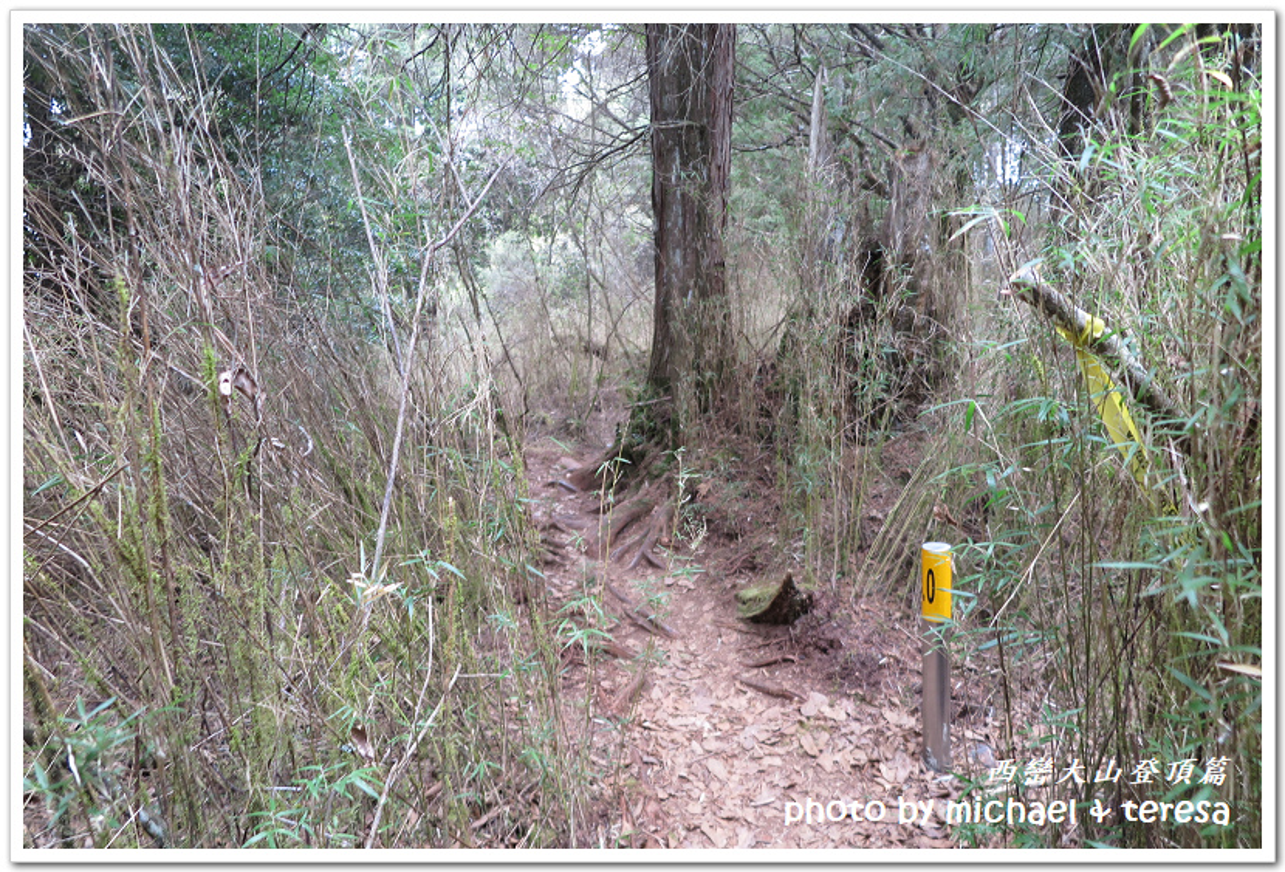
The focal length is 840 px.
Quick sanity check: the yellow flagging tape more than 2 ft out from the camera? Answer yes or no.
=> Yes.
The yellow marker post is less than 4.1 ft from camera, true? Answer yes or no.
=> No.
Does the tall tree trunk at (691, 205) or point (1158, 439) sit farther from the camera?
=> The tall tree trunk at (691, 205).
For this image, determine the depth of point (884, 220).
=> 13.5 ft.
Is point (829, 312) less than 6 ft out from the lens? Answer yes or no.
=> No.
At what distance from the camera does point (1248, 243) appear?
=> 4.7 ft.
